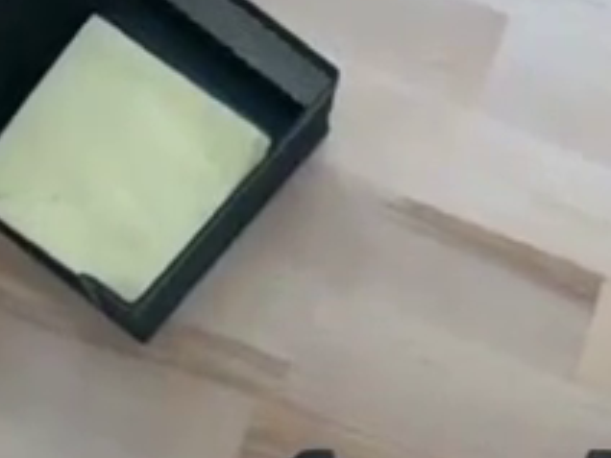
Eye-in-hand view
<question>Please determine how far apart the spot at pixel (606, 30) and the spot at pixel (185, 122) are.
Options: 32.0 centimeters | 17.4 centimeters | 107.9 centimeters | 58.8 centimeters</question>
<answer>17.4 centimeters</answer>
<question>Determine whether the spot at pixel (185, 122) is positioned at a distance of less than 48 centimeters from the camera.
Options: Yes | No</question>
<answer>Yes</answer>
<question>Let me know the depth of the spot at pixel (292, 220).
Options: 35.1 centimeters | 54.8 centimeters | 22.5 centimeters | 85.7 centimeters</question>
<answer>35.1 centimeters</answer>
